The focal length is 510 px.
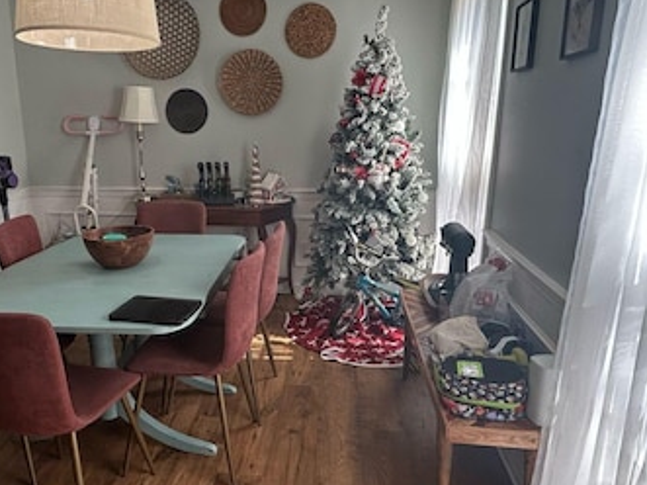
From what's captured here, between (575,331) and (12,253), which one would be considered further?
(12,253)

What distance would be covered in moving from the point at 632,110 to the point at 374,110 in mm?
2019

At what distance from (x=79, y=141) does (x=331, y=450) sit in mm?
3263

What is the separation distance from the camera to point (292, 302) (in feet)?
13.2

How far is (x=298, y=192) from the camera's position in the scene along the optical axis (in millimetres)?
4108

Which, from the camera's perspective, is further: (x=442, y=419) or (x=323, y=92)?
(x=323, y=92)

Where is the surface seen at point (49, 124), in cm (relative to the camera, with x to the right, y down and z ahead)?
(-231, -99, 400)

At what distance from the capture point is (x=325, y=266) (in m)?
3.46

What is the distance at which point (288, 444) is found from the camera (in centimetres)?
228

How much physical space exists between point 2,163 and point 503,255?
3.52 meters

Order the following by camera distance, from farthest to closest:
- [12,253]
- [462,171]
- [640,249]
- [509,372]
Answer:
[462,171] → [12,253] → [509,372] → [640,249]

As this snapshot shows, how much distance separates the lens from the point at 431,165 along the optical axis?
160 inches

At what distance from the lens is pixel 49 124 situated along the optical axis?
3996 mm

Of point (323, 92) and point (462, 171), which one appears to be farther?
point (323, 92)

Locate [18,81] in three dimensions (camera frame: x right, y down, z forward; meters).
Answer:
(-2.54, -1.34, 3.92)

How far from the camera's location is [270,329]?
351 centimetres

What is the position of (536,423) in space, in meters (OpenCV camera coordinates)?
(0.67, 0.58, 1.74)

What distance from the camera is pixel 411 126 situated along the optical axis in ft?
11.5

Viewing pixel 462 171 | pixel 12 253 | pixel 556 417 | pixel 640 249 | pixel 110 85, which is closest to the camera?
pixel 640 249

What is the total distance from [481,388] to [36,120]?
398cm

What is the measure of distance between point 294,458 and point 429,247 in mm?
1795

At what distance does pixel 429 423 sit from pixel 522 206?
1.10 metres

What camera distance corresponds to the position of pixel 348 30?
150 inches
